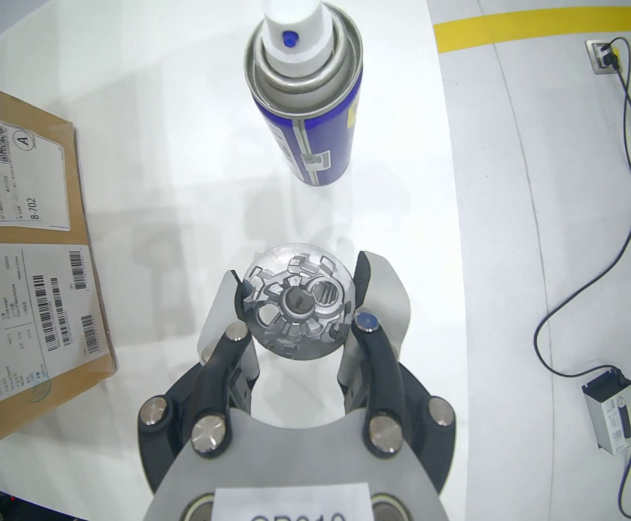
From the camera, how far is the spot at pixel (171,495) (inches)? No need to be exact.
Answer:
around 2 inches
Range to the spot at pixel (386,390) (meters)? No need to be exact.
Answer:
around 0.07 meters
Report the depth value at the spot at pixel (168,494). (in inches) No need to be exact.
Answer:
around 2 inches
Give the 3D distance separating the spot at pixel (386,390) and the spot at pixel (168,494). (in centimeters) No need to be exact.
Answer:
around 6 centimeters
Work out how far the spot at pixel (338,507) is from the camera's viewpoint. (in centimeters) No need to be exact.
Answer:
around 5 centimeters
